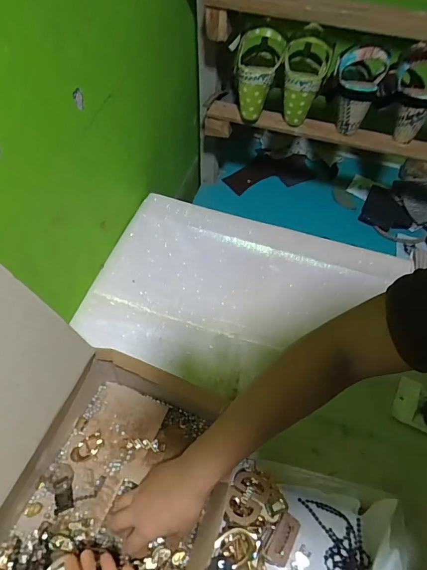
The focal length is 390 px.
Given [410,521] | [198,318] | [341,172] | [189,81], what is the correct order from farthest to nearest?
[341,172] → [189,81] → [198,318] → [410,521]

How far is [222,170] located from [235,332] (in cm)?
51.9

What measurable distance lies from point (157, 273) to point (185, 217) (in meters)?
0.126

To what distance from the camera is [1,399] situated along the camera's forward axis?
0.371 m

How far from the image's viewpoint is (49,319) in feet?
1.373

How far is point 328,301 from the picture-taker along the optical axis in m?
0.627

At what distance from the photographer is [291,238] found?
694 mm

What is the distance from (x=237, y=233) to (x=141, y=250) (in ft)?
0.574

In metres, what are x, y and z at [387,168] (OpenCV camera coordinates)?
(0.465, -0.310, 1.027)

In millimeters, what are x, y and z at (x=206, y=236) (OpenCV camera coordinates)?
(-13, -87, 695)

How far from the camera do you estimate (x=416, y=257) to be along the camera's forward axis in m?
0.671

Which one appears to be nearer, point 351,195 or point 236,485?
point 236,485

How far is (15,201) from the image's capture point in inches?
18.99

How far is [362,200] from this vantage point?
92.1cm

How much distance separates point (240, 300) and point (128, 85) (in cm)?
57.9

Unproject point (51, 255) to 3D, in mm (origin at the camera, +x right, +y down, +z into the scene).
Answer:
(-240, -43, 572)

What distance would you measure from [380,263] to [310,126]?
0.911ft

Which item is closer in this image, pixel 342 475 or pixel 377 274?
pixel 342 475

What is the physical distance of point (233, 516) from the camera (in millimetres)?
389

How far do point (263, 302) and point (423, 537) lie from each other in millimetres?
364

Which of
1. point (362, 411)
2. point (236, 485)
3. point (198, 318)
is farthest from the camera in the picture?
point (198, 318)

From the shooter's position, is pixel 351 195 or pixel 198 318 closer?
pixel 198 318

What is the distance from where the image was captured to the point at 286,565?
44.7cm
